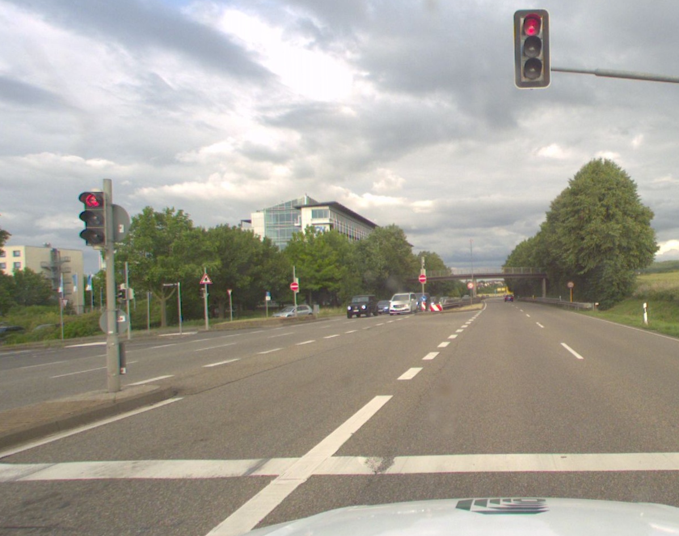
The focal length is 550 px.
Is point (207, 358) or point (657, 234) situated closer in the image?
point (207, 358)

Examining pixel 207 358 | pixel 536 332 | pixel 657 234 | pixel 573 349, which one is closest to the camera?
pixel 573 349

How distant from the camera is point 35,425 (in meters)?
7.51

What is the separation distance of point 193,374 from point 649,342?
473 inches

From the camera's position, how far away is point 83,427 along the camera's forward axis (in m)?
7.67

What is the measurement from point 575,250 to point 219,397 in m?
41.0

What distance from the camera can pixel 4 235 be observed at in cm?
5536

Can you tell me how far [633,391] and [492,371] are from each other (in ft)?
10.4

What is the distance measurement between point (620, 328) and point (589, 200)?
26258mm

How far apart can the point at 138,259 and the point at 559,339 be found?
43.7 metres

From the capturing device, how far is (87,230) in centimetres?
944

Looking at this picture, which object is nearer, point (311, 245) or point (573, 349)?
point (573, 349)

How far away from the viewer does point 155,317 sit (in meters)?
68.9

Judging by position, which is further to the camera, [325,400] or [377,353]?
[377,353]

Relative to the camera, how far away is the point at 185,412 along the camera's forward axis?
8394 millimetres

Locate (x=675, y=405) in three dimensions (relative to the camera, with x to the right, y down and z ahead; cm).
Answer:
(440, 180, 636)

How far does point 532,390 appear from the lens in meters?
8.03

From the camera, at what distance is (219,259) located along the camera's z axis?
57.1 meters

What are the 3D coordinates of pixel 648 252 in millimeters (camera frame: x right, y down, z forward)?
(25508, -1354, 41010)

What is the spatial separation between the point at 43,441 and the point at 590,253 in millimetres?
43991

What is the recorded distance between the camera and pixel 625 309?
123 ft

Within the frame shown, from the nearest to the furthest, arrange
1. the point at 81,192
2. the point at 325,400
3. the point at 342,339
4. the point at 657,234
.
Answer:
the point at 325,400 < the point at 81,192 < the point at 342,339 < the point at 657,234

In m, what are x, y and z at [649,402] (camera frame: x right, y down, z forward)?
(4.11, 1.78, 6.53)
